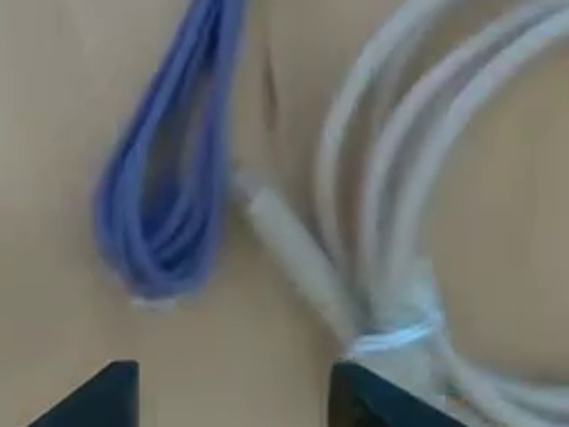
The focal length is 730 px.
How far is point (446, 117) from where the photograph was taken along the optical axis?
20.8cm

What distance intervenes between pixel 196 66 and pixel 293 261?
58mm

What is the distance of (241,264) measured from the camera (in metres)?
0.20

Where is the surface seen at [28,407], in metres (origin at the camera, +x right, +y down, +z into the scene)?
(-0.071, 0.054, 0.191)

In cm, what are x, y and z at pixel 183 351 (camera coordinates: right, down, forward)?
(-2.9, 3.9, 20.0)

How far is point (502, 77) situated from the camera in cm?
20.9

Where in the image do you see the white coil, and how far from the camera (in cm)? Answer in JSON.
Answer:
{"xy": [563, 194], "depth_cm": 22.0}

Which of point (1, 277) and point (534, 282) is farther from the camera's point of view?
point (534, 282)

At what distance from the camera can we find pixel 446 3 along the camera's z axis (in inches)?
8.12

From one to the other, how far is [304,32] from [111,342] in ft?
0.33

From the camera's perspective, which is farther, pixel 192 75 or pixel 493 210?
pixel 493 210

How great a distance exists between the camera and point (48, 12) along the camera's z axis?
7.47 inches

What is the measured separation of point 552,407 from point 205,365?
0.10 m

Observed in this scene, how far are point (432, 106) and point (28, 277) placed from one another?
4.72 inches

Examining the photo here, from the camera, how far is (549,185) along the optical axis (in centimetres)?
21.9

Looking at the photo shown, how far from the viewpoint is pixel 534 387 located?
0.721ft

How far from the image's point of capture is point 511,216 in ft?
0.71
